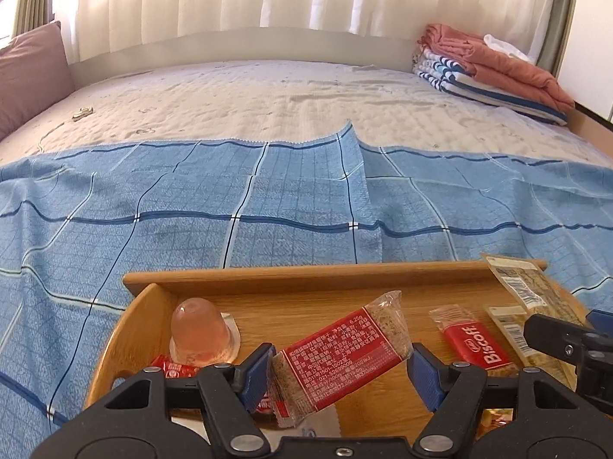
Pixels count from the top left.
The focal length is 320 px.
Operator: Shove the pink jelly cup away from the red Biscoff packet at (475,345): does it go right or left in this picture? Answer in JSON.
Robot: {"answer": "left"}
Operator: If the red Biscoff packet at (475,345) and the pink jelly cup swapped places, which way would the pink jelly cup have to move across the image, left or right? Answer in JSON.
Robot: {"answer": "right"}
